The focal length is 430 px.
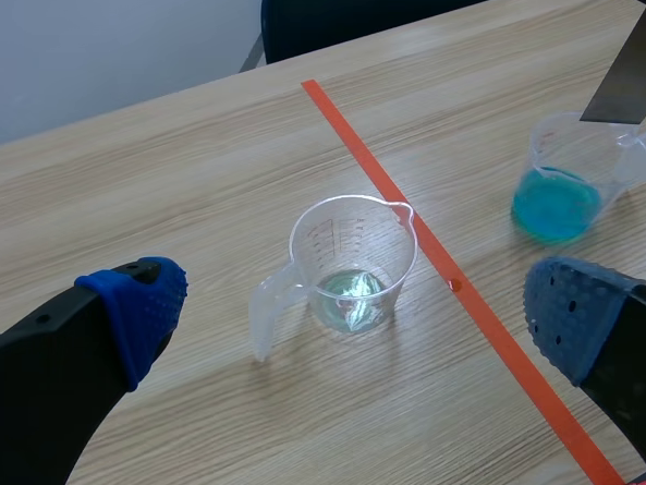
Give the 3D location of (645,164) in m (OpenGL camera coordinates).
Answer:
(0.265, 0.065, -0.352)

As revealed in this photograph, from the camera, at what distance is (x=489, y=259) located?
0.401m

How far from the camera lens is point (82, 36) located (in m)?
0.868

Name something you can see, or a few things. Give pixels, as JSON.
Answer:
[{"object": "blue beaker", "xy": [563, 196]}]

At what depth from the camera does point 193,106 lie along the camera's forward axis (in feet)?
1.836

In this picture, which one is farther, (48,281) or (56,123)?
(56,123)

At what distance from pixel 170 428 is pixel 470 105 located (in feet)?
1.593

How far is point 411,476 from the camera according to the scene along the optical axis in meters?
0.298

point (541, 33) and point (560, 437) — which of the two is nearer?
point (560, 437)

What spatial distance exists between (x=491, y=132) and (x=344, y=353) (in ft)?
1.062

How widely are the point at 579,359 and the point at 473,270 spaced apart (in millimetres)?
316

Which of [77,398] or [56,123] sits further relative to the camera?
[56,123]

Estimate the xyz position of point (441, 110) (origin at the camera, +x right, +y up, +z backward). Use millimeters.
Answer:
(146, 163, -533)

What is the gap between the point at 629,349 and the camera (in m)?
0.078

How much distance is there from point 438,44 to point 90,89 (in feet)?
2.369

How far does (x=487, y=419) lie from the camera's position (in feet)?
1.043

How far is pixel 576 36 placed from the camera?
0.618 metres

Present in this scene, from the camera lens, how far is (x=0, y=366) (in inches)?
2.52
